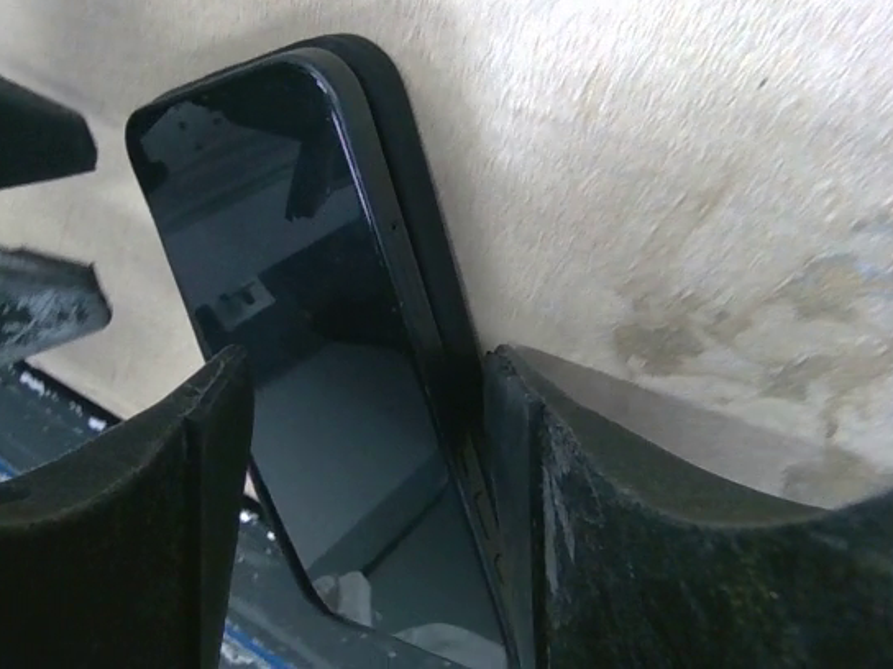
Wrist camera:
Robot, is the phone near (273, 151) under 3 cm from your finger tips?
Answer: no
